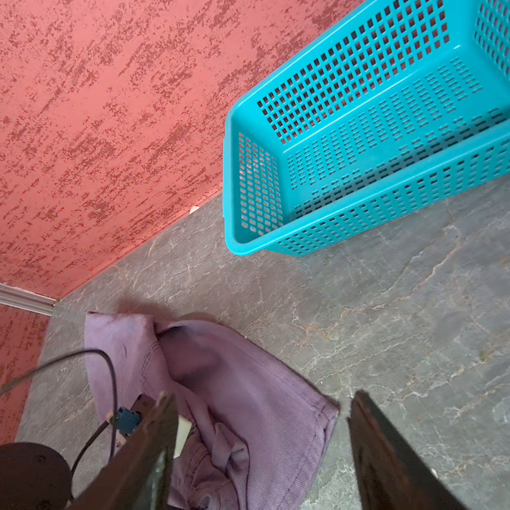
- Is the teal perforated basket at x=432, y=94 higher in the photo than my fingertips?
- Yes.
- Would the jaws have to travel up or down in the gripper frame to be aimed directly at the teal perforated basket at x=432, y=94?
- Up.
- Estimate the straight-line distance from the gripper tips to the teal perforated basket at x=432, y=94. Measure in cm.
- Approximately 42.9cm.
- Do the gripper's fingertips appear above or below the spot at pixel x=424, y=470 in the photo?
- Above.
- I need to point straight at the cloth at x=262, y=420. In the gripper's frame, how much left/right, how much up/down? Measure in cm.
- 0.2cm right, then 22.6cm down.
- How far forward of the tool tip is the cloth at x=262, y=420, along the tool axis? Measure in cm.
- Approx. 15.3cm.
